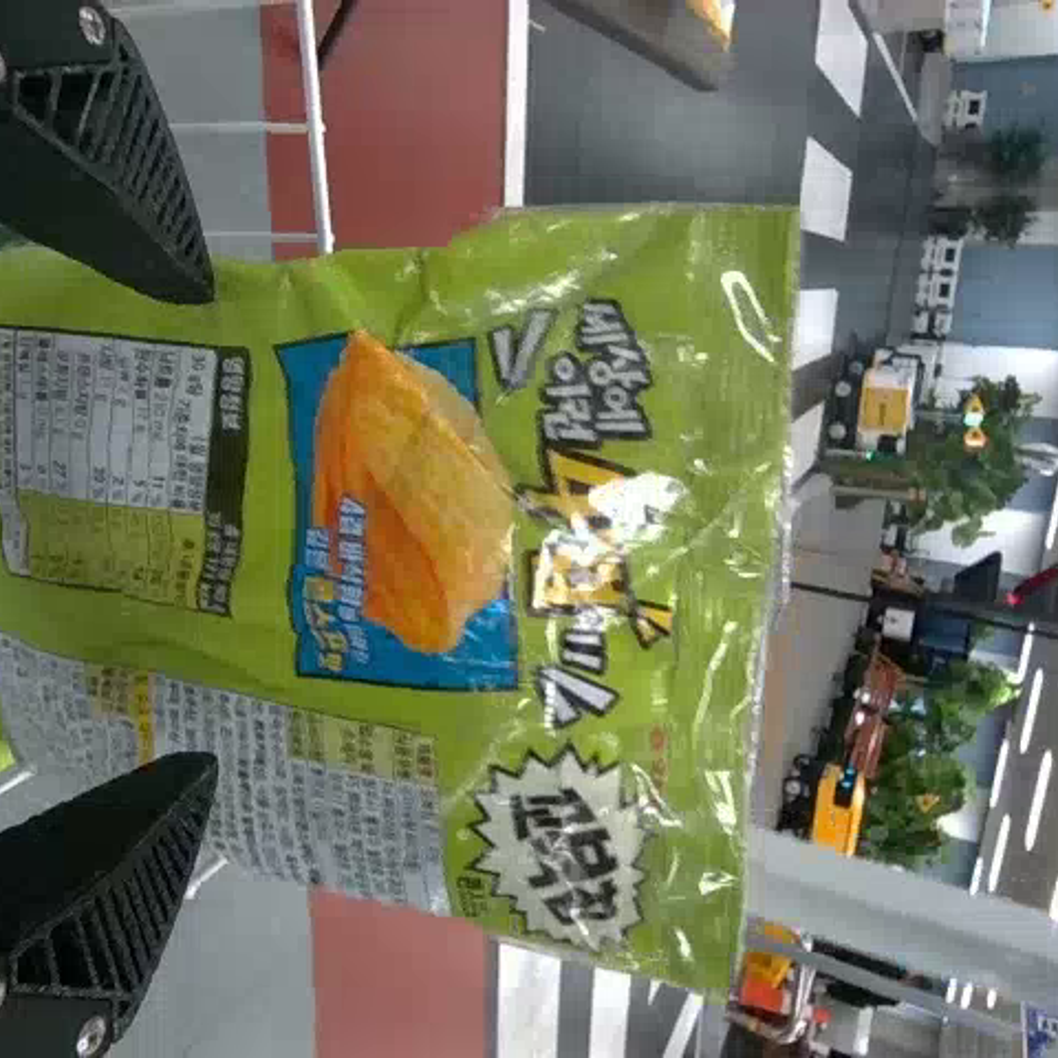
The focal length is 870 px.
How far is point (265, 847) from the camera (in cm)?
20.0
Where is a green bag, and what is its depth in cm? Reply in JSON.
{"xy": [402, 488], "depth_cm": 16.9}
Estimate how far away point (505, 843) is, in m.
0.19
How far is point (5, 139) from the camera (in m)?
0.11
